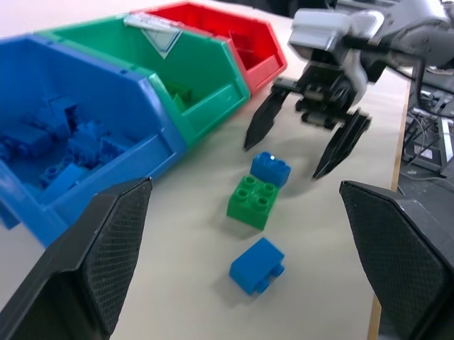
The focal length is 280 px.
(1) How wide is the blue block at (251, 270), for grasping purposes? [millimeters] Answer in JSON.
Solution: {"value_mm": 22}
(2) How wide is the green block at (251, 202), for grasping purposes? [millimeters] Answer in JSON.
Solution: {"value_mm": 31}
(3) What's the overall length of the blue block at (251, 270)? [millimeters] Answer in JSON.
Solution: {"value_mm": 33}
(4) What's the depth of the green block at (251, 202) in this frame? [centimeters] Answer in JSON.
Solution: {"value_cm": 21.6}
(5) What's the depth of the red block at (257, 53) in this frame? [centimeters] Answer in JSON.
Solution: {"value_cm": 39.8}
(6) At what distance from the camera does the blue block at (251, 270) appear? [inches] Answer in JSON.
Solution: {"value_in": 6.9}
